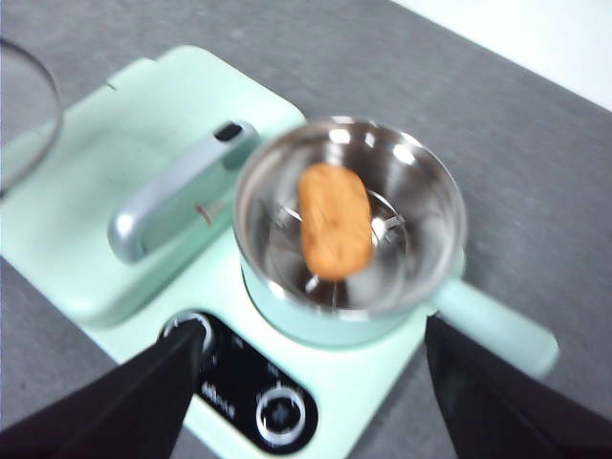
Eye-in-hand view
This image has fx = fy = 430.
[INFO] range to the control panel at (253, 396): 311 millimetres
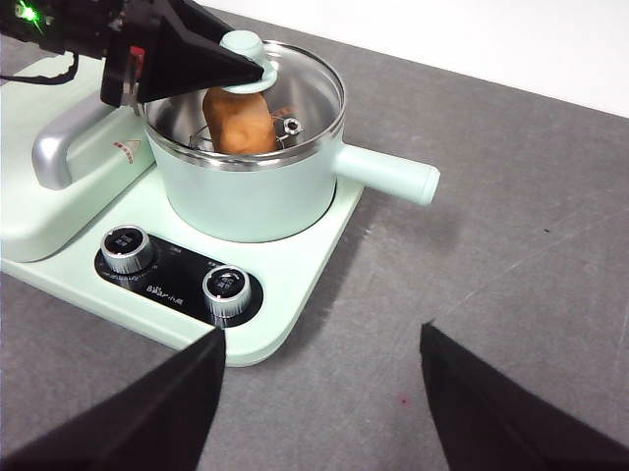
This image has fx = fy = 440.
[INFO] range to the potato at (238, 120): 344 millimetres
